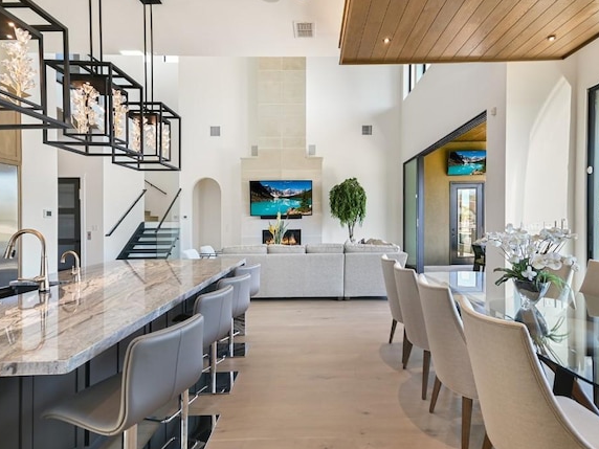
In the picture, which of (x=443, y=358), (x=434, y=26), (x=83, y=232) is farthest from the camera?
(x=83, y=232)

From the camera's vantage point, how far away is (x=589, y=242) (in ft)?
13.4

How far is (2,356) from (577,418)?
2.06 meters

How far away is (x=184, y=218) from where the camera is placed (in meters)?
9.84

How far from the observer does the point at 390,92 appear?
1013cm

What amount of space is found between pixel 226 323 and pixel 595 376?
1.84 metres

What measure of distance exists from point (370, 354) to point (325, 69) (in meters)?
8.34

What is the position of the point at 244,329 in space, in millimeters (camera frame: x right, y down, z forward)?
(-598, 1133, 4182)

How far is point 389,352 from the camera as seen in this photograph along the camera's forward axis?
366cm

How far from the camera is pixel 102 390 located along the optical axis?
61.7 inches

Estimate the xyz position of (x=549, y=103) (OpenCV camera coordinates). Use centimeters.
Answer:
(272, -133, 434)

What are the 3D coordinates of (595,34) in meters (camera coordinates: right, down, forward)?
(2.68, -1.73, 3.63)

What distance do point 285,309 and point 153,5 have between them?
3.85m

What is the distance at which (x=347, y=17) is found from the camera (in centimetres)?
312

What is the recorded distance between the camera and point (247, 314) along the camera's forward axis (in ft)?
16.5

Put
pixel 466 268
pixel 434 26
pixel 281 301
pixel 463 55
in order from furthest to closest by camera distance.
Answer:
pixel 466 268
pixel 281 301
pixel 463 55
pixel 434 26

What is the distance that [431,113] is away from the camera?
725cm

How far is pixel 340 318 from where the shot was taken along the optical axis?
15.9ft

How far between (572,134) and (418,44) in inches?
78.0

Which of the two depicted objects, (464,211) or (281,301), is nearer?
(281,301)

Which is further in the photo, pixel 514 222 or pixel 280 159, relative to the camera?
pixel 280 159

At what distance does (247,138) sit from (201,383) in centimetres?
791

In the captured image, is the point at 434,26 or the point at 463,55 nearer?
the point at 434,26
